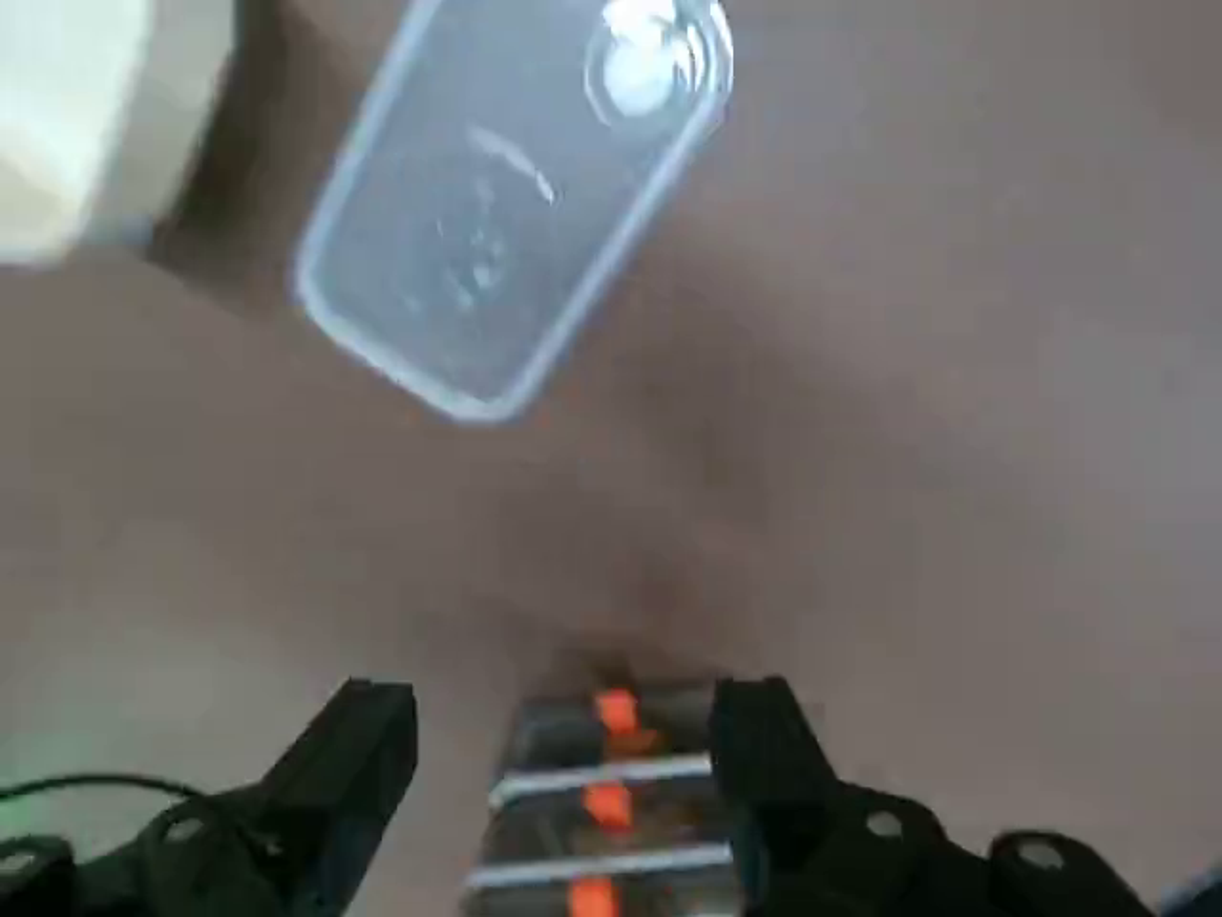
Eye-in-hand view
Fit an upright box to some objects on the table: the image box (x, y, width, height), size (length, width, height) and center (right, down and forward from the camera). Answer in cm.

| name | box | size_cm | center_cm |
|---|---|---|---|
| clear plastic container | [481, 776, 250, 93] | [10.6, 1.1, 9.2] | [0.0, 14.4, 34.4] |
| clear plastic container | [489, 684, 223, 124] | [10.4, 1.4, 5.6] | [-0.3, 13.4, 36.0] |

